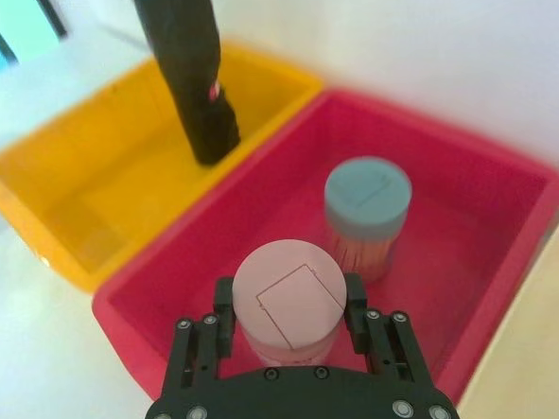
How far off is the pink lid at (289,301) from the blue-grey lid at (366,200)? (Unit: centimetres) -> 7.9
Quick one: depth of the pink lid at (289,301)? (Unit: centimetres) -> 16.1
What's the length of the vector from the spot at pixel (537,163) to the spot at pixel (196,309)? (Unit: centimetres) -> 24.3
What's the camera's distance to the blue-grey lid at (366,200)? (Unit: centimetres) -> 21.0
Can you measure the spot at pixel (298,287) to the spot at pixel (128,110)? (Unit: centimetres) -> 28.3
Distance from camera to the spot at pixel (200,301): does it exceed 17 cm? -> Yes.
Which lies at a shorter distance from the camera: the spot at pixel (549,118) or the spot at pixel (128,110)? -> spot at pixel (549,118)
